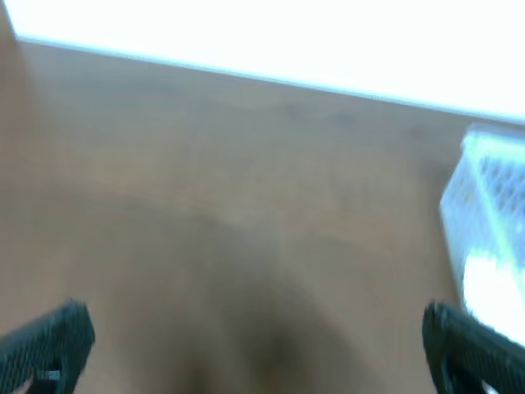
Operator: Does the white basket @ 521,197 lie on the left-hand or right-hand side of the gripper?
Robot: right
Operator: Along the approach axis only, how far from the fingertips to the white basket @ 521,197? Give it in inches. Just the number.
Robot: 11.2
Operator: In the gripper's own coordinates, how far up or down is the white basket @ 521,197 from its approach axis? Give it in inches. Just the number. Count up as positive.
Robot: -4.0
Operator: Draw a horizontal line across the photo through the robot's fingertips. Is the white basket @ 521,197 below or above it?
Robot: above
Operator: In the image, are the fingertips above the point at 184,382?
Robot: yes
